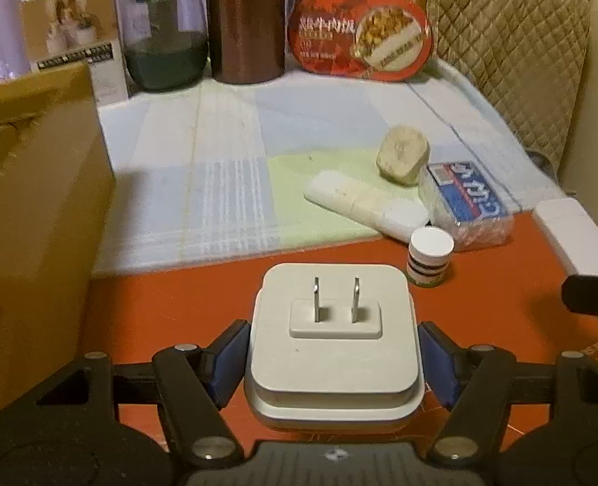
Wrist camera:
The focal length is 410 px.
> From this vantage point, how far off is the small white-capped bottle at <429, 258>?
10.5 inches
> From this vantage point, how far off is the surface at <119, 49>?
18.6 inches
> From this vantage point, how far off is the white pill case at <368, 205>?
12.8 inches
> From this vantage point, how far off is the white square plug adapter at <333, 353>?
4.8 inches
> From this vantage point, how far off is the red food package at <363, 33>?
20.6 inches
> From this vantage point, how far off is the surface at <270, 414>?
4.4 inches
